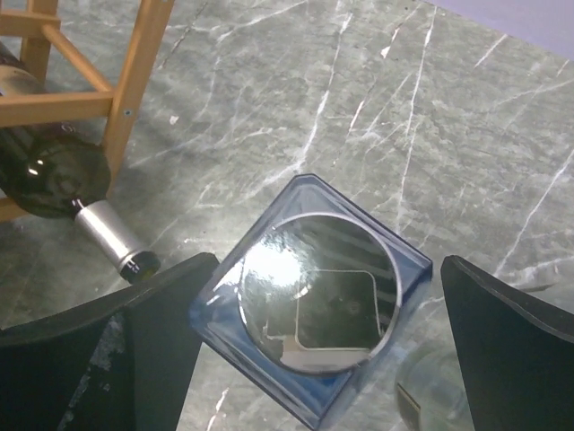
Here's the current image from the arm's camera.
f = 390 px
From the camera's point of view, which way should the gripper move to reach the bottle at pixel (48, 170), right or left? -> Left
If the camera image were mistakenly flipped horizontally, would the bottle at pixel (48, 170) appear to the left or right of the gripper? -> Right
